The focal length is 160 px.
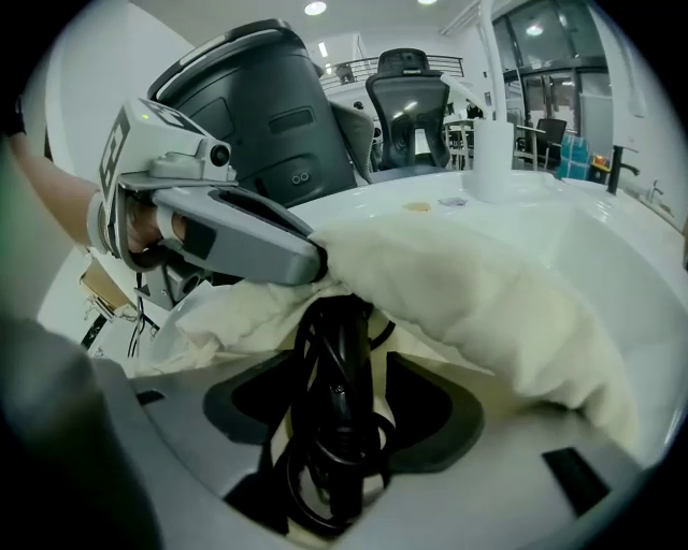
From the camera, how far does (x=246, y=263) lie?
6.9cm

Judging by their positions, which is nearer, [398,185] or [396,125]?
[398,185]

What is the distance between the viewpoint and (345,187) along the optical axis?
1.561ft

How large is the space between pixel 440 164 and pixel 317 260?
1.22 meters

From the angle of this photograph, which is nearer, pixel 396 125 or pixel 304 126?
pixel 304 126

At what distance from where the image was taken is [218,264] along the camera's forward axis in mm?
66

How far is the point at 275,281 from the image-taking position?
0.08 m

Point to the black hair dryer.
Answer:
[335,355]

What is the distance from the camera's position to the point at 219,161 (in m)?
0.09

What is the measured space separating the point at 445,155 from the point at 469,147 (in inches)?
24.47

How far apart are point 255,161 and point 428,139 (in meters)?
1.01

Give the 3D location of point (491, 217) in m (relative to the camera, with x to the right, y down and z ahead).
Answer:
(0.202, -0.076, 0.170)

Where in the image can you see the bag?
(473, 289)

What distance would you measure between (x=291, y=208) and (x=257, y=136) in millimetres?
281

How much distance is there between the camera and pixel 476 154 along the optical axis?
0.16 meters

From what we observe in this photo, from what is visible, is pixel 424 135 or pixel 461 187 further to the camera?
pixel 424 135

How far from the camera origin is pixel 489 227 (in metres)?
0.18

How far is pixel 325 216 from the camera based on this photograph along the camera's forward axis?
243mm

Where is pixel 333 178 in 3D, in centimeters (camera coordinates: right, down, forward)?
(-3.0, -28.3, 44.6)
